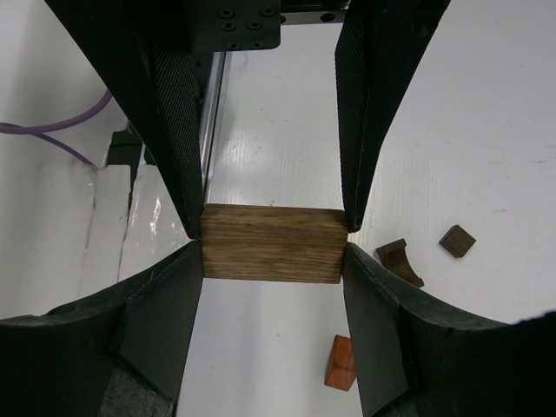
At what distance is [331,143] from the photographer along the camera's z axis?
465mm

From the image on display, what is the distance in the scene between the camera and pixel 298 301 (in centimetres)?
42.3

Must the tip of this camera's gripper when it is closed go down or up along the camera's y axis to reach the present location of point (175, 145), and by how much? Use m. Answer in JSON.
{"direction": "up", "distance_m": 0.038}

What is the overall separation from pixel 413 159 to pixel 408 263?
0.140m

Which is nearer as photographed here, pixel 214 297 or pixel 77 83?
pixel 214 297

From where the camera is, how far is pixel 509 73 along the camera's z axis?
47.9cm

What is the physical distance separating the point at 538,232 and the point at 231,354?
416 mm

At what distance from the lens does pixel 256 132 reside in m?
0.471

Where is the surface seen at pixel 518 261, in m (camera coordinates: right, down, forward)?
(0.294, 0.068, 0.426)

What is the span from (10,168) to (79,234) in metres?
0.146

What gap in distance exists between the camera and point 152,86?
9.6 centimetres

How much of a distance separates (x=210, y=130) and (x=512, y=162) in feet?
1.336

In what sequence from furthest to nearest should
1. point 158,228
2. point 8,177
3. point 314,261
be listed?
point 8,177 > point 158,228 > point 314,261

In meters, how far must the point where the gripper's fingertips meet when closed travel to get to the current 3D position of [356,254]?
0.040

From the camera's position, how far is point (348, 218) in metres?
0.136

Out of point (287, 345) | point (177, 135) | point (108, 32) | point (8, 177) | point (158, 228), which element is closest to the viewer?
point (108, 32)

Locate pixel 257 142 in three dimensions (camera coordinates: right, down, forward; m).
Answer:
(-0.038, -0.087, 0.468)

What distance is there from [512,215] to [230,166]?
37.5 cm

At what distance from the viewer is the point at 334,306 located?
1.382ft

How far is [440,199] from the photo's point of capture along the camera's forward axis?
44.5 centimetres

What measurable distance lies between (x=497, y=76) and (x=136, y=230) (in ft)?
1.771

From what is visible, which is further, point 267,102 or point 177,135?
point 267,102

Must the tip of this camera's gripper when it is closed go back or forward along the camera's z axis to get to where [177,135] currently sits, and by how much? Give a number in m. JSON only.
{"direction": "back", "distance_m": 0.036}

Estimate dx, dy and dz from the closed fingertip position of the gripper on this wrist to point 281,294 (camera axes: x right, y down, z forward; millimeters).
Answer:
(0, 90, 277)

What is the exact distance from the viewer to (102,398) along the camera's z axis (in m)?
0.070

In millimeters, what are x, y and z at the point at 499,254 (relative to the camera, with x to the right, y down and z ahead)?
(272, 61, 428)

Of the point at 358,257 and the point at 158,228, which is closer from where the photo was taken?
the point at 358,257
